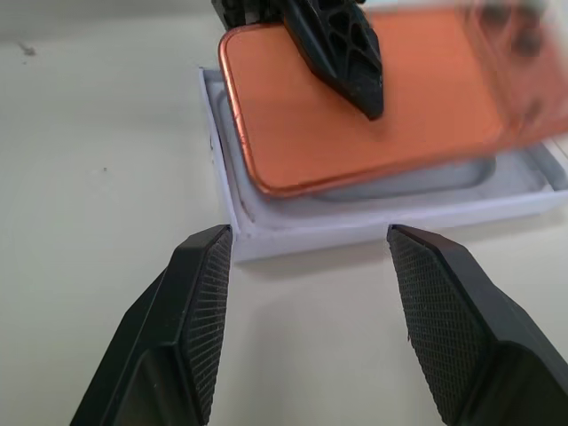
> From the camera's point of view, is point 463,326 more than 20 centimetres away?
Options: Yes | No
No
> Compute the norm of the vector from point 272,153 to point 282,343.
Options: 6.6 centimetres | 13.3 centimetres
6.6 centimetres
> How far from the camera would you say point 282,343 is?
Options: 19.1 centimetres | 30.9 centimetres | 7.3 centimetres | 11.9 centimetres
11.9 centimetres
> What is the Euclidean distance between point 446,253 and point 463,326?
1.6 centimetres
